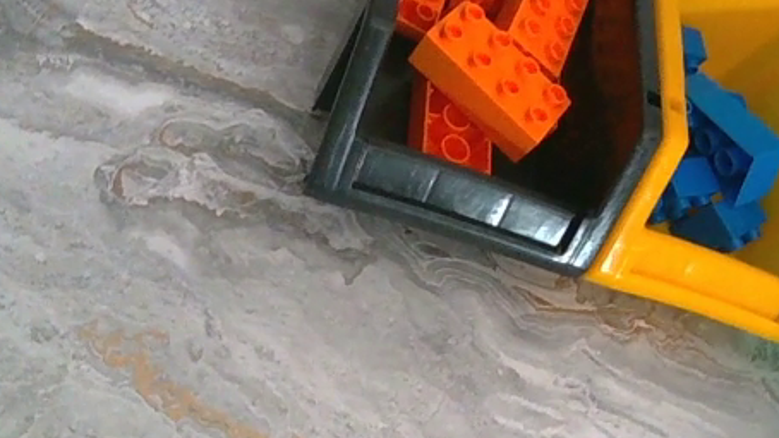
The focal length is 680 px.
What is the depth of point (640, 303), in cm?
32.5
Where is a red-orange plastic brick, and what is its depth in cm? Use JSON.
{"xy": [472, 60], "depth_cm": 27.1}
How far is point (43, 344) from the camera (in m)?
0.21
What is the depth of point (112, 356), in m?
0.22
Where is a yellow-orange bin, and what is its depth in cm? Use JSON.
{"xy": [766, 23], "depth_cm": 35.9}
